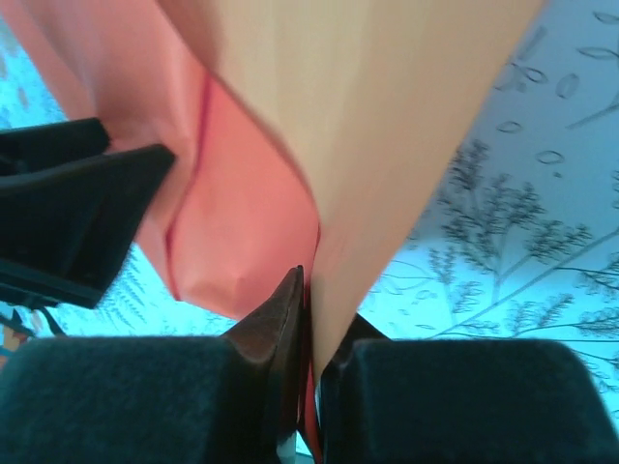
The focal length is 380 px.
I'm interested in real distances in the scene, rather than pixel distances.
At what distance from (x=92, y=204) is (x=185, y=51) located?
0.273ft

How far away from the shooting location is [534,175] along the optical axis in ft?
0.398

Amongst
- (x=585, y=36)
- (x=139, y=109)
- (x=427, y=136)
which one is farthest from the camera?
(x=139, y=109)

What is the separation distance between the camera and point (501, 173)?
0.127 metres

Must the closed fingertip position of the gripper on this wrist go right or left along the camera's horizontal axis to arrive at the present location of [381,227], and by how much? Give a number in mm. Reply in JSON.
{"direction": "right", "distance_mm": 31}

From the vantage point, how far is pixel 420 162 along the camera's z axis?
14.0 centimetres

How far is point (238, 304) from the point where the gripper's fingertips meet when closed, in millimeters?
102

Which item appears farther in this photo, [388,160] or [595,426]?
[388,160]

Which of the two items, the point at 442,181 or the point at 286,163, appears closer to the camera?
the point at 442,181

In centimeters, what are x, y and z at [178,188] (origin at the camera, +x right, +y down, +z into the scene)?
(-7.5, -2.4, 21.5)

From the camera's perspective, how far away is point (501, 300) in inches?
5.61

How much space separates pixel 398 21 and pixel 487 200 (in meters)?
0.068

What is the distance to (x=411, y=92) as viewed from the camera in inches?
5.22

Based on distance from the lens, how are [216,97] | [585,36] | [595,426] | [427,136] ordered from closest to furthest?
[595,426]
[585,36]
[427,136]
[216,97]

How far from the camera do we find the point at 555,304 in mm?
132

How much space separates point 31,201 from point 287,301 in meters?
0.124

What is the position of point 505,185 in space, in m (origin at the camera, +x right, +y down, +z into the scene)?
(0.065, -0.015, 0.128)

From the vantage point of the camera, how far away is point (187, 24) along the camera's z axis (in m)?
0.173

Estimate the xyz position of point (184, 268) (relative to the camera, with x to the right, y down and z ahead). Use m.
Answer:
(-0.083, 0.025, 0.248)

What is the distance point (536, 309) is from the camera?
0.136 m

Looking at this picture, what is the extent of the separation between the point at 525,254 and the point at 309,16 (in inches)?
4.65

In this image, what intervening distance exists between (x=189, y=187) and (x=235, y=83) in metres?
0.068

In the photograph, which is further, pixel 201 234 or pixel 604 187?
pixel 201 234

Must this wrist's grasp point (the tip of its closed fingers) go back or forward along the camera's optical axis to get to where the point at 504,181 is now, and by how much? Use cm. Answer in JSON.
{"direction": "back", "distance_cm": 2.2}

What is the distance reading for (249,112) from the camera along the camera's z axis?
0.177 metres

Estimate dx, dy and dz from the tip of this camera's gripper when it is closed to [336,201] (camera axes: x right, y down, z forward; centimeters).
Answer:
(1.3, -3.2, 1.8)

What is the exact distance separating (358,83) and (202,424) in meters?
0.133
